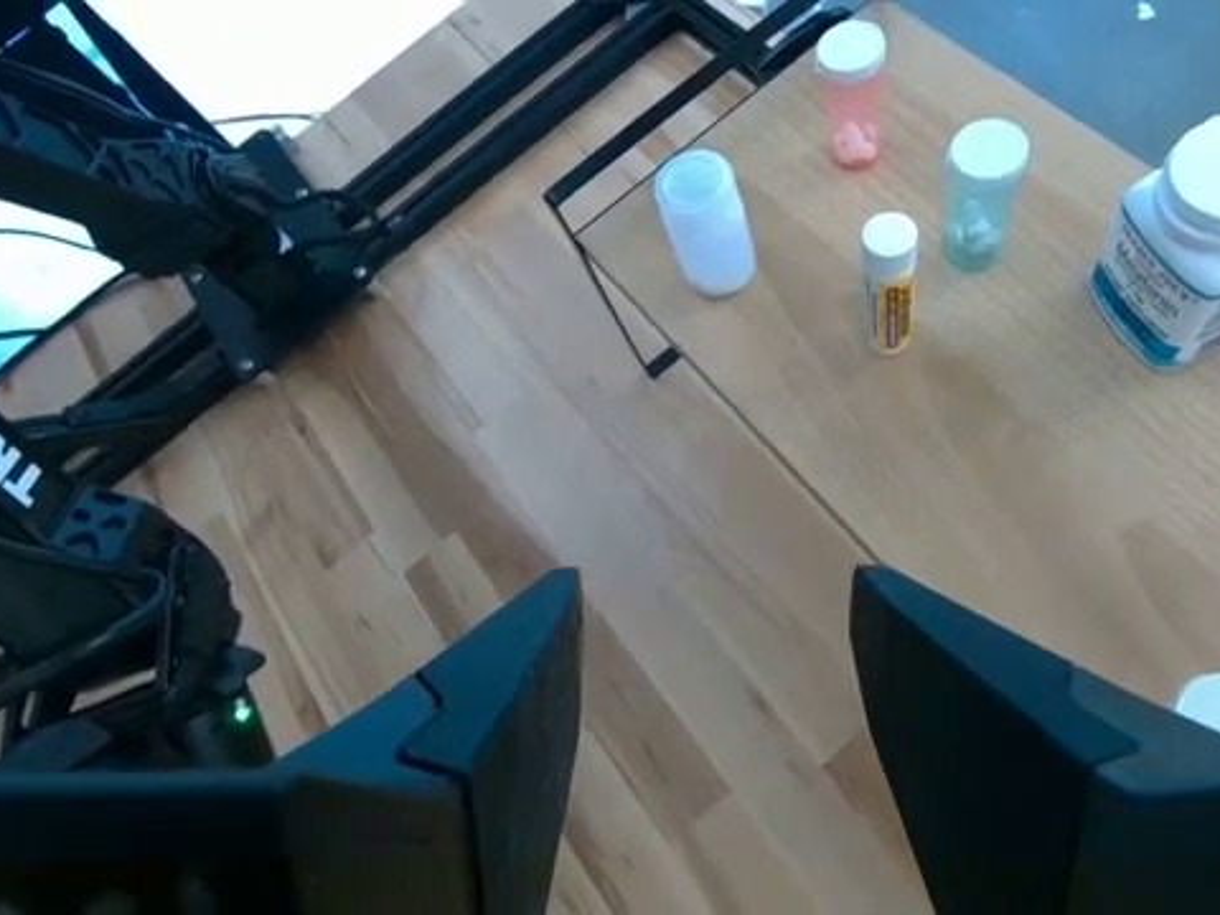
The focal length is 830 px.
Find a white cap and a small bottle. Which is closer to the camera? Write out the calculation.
White cap: pixel (852, 47), depth ≈ 32.4 cm
Small bottle: pixel (893, 230), depth ≈ 27.8 cm
Compare the depths: 27.8 < 32.4
Answer: small bottle
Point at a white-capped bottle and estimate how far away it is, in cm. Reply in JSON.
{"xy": [1208, 242], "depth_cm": 25.0}
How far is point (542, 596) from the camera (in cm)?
9.5
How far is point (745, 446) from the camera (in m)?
0.50
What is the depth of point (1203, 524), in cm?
28.9
